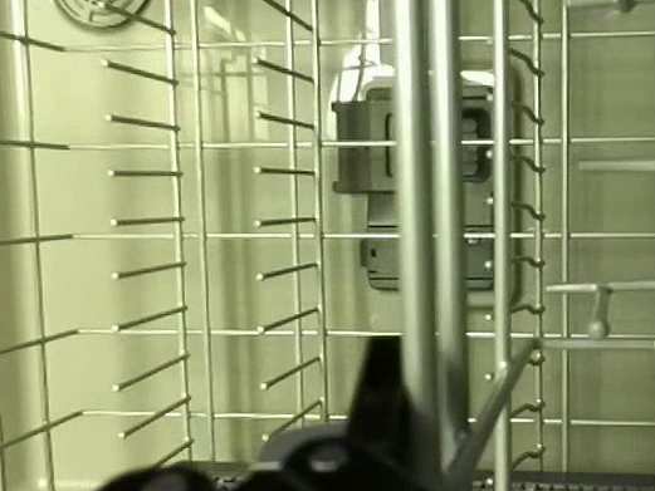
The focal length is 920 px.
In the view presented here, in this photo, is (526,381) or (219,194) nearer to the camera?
(526,381)

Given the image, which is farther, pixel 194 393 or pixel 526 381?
pixel 194 393

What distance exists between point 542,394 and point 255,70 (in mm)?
313

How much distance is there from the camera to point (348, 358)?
2.247 feet

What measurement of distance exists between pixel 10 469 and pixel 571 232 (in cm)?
47.9

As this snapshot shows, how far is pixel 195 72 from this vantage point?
2.233 feet

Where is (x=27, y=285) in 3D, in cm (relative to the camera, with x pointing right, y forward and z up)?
(-22.5, 76.2, -3.2)

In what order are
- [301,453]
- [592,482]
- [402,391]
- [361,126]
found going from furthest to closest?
[361,126], [592,482], [402,391], [301,453]

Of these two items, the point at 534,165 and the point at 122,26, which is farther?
the point at 122,26

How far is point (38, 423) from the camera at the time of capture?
76.9 cm

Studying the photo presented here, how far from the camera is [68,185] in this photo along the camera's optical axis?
0.74 m

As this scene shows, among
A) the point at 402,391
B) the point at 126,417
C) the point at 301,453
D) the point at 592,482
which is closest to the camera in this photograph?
the point at 301,453

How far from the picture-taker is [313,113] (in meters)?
0.66

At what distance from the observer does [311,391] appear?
695mm

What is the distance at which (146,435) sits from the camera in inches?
29.15

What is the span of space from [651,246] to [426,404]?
51.2cm

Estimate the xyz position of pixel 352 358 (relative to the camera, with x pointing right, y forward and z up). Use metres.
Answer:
(0.019, 0.684, -0.083)

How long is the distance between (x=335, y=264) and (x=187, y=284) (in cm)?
11.4

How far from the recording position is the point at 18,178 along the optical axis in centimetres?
75.7

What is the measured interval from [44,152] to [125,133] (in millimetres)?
67

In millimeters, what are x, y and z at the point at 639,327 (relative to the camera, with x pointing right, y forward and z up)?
(218, 622, -57)

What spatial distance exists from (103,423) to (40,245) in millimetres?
145

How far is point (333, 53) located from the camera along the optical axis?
2.210 feet
